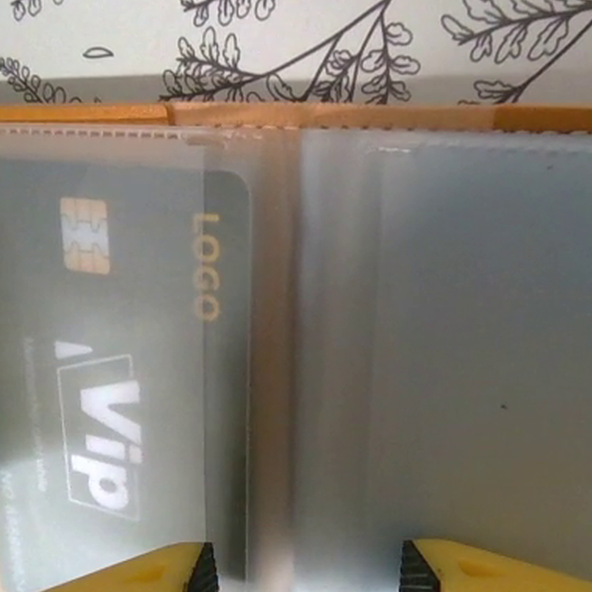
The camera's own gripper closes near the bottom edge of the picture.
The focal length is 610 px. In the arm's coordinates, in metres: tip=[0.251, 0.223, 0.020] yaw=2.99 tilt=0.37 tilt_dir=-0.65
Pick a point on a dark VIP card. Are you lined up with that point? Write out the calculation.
Dark VIP card: at (105, 385)
Where the gripper would land: (316, 557)
Offset right in the image ≈ -0.034 m
Offset up in the image ≈ 0.026 m
Image right, in the arm's axes = (cos(yaw), sin(yaw)) = (cos(2.99), sin(2.99)) = (-0.989, 0.151)
Image up, in the arm's axes = (-sin(yaw), cos(yaw)) = (-0.151, -0.989)
Move = offset right × image right + offset up × image up = -0.034 × (-0.989, 0.151) + 0.026 × (-0.151, -0.989) = (0.030, -0.031) m
Target = tip + move = (0.251, 0.223) + (0.030, -0.031) = (0.281, 0.192) m
Distance to move = √(0.030² + (-0.031)²) = 0.043 m
Lined up (within 0.02 m)? 0.043 ≥ 0.02, so no
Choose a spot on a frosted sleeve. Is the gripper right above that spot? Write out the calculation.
Frosted sleeve: at (518, 307)
Where the gripper would land: (316, 557)
Offset right in the image ≈ 0.027 m
Offset up in the image ≈ 0.042 m
Image right, in the arm's axes = (cos(yaw), sin(yaw)) = (cos(2.99), sin(2.99)) = (-0.989, 0.151)
Image up, in the arm's axes = (-sin(yaw), cos(yaw)) = (-0.151, -0.989)
Move = offset right × image right + offset up × image up = 0.027 × (-0.989, 0.151) + 0.042 × (-0.151, -0.989) = (-0.033, -0.037) m
Target = tip + move = (0.251, 0.223) + (-0.033, -0.037) = (0.218, 0.186) m
Distance to move = √((-0.033)² + (-0.037)²) = 0.050 m
Lined up (within 0.02 m)? 0.050 ≥ 0.02, so no
